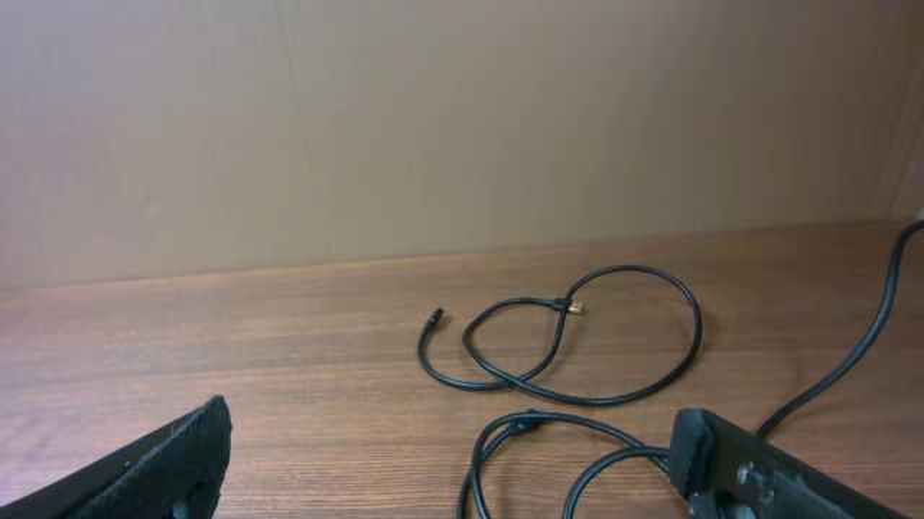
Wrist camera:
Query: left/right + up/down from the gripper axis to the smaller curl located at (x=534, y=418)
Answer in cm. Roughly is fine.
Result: right: 6, then down: 18
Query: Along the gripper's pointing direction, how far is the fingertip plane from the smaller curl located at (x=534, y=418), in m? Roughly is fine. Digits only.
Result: 0.19
